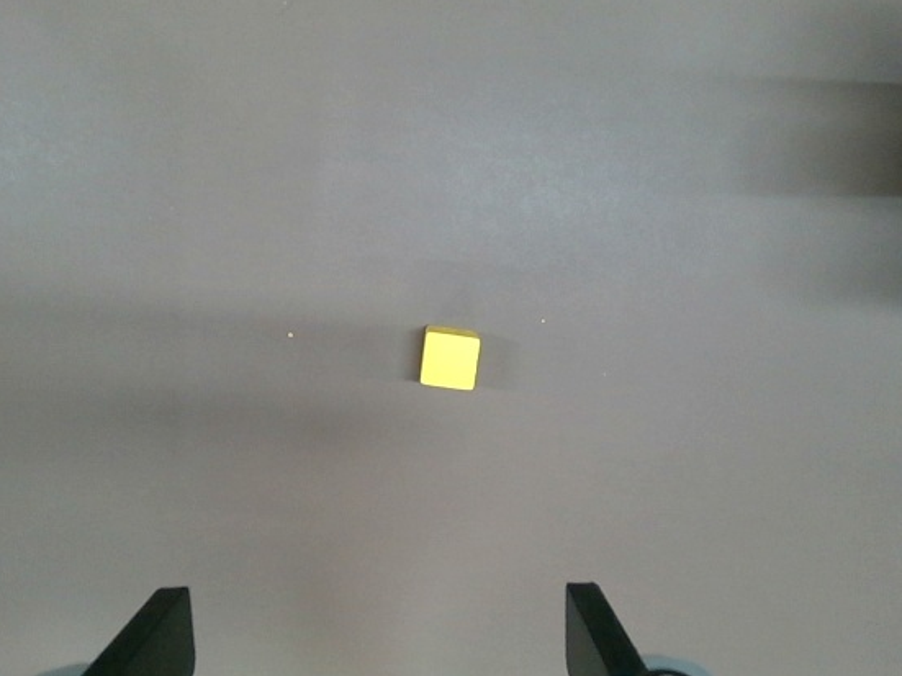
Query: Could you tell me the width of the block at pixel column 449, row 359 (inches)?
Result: The block at pixel column 449, row 359: about 2.1 inches.
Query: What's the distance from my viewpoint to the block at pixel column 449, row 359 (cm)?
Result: About 56.9 centimeters.
